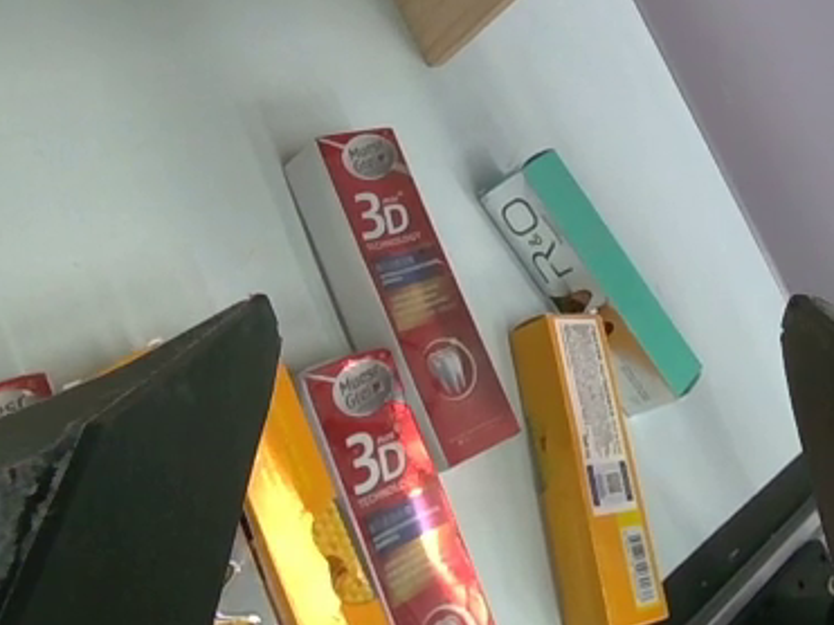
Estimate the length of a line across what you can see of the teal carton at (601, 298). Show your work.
Real size ≈ 18.3 cm
Edges: (516, 173), (671, 400)
Size in the image = √((671 - 516)² + (400 - 173)²) = 275 px
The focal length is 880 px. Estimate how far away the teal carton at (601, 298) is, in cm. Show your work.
Distance from the camera = focal length × real size / size in the image = 880 × 18.3 / 275 = 58.6 cm
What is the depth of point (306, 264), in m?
0.497
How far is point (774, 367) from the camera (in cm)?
75.9
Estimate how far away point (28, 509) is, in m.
0.078
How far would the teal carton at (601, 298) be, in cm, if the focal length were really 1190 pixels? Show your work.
Distance from the camera = focal length × real size / size in the image = 1190 × 18.3 / 275 = 79.2 cm
